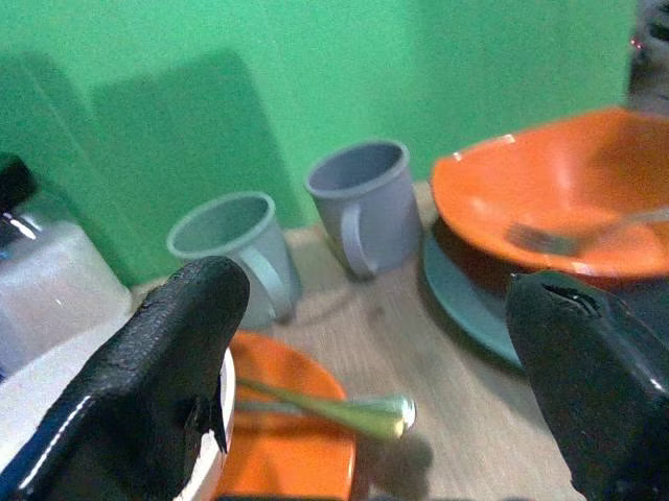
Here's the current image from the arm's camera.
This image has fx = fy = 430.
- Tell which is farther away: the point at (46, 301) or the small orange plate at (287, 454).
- the point at (46, 301)
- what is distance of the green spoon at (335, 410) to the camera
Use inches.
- 8.7 inches
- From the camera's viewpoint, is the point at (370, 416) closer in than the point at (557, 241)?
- yes
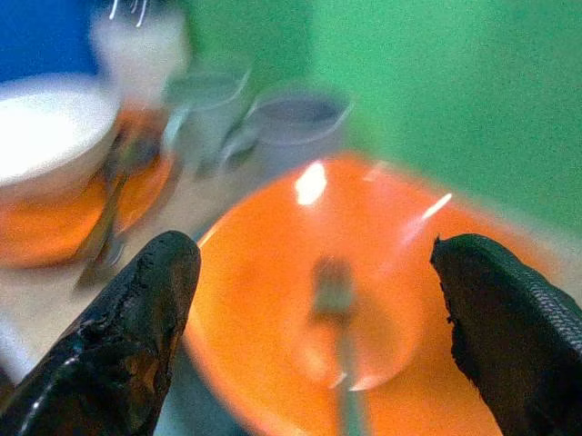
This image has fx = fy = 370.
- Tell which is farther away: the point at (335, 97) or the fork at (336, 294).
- the point at (335, 97)
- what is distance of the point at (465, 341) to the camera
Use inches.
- 3.4 inches
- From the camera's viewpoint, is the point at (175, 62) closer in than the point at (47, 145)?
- no
